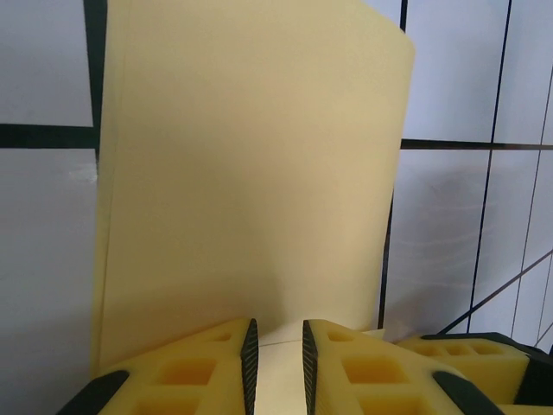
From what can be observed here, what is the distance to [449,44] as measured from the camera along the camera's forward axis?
14.3 cm

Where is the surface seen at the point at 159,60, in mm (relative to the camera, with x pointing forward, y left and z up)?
(69, 23, 30)

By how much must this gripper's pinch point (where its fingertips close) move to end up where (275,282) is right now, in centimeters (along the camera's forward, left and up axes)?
(0.5, 0.1, 1.3)

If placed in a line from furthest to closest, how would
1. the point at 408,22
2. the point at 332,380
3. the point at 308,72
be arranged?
the point at 408,22
the point at 308,72
the point at 332,380

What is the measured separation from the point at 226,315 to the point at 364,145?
7.0 centimetres

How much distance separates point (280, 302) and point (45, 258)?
0.062 m

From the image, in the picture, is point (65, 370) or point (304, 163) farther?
point (304, 163)

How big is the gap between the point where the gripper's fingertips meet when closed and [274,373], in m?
0.019

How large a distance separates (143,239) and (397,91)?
0.332ft

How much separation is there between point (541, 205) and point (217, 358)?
1.035ft

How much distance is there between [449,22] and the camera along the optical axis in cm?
14.0

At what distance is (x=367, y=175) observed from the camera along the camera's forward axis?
119 mm

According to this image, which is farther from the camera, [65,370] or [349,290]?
[349,290]

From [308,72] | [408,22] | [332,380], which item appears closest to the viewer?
[332,380]

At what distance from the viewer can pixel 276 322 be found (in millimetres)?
102

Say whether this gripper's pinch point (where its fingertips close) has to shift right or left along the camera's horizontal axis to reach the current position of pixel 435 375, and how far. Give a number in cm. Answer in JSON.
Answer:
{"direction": "right", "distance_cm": 2.8}

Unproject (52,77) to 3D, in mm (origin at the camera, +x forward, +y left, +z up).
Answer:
(58, 38, 23)

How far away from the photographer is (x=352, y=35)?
104 mm

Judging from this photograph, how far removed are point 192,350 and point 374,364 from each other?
38 mm

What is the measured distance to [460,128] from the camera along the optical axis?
161 millimetres

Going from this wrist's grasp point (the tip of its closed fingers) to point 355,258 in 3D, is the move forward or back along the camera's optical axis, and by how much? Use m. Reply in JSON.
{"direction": "forward", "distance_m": 0.029}

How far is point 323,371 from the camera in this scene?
0.215 ft

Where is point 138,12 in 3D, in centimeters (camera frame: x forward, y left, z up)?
(6.5, 2.6, 3.8)

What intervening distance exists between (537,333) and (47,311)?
17.26 inches

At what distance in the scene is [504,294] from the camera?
0.822 ft

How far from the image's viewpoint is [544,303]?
350 mm

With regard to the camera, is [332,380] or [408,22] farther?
[408,22]
